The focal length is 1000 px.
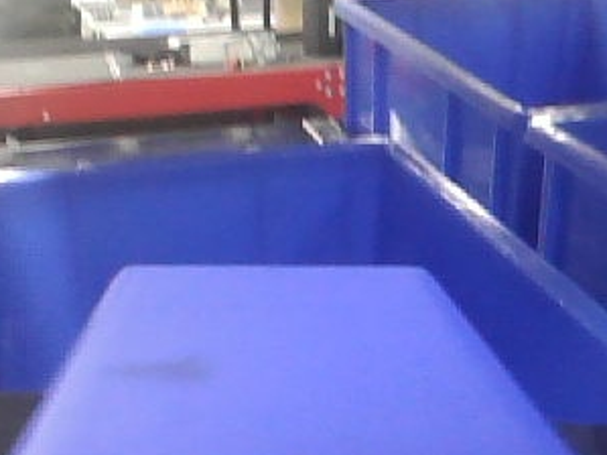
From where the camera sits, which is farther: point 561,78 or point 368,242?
point 561,78

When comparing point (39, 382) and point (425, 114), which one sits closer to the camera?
point (39, 382)

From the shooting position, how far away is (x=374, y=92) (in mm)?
1077

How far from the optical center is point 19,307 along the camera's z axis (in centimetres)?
69.7

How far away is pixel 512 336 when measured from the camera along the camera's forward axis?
0.561 m

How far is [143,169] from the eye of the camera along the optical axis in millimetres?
703

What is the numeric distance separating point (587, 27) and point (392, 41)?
36.4cm

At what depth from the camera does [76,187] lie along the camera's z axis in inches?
27.02

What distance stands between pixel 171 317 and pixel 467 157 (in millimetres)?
804

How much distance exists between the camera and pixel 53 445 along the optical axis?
0.252 feet

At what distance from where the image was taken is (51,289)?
0.700 metres

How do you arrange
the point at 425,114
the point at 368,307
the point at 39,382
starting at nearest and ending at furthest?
the point at 368,307 → the point at 39,382 → the point at 425,114

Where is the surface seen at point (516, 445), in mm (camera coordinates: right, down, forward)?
(17, 17, 79)

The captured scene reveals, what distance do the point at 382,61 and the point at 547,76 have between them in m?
0.305

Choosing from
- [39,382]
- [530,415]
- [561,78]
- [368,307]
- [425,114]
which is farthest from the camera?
[561,78]

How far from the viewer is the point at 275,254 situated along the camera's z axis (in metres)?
0.746

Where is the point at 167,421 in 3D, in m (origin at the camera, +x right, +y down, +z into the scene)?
(-0.011, 0.016, 0.081)

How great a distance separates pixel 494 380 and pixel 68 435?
0.128 ft

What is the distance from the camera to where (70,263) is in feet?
2.291

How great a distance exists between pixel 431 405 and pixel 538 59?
4.062 ft

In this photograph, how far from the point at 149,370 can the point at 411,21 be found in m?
1.150

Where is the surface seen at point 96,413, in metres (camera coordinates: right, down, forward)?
(-0.017, 0.015, 0.082)

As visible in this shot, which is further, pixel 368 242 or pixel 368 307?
pixel 368 242
